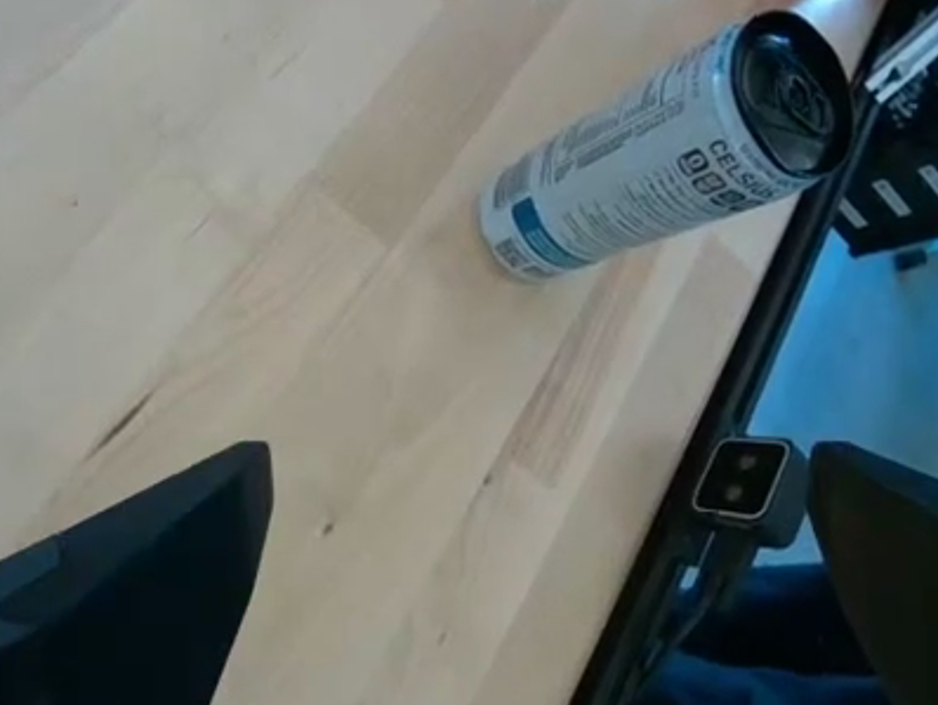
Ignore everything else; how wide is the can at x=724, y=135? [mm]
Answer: 52
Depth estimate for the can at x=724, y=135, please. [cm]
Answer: 23.0
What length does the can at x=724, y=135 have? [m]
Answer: 0.157
